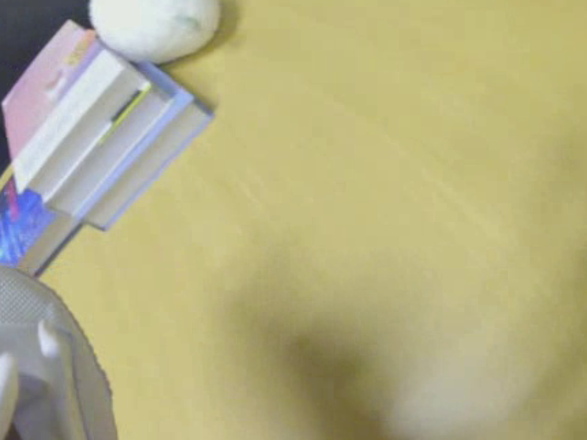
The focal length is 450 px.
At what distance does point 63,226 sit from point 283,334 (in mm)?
292

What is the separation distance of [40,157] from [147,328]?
0.681 ft

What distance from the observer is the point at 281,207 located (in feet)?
1.101

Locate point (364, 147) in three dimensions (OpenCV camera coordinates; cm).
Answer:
(5.5, -6.0, 32.4)

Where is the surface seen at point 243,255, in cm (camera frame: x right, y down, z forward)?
(-3.8, 3.0, 33.3)

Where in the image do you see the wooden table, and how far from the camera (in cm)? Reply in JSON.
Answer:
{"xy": [421, 239], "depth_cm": 27.8}

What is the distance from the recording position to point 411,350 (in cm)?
25.1

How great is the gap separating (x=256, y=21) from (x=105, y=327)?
1.281ft

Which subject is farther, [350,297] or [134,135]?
[134,135]

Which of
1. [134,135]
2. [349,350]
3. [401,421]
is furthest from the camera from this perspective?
[134,135]

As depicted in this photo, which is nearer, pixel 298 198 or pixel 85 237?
pixel 298 198

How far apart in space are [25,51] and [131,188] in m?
0.473

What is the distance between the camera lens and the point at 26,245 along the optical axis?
0.422 m

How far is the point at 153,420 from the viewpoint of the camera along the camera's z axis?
0.301 m

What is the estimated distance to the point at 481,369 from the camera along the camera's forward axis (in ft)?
0.748

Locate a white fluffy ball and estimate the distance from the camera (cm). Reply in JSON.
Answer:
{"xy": [153, 14], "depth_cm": 38.1}

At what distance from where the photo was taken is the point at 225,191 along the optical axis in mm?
366

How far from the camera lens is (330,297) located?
0.948 feet

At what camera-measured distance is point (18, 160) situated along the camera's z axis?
385mm
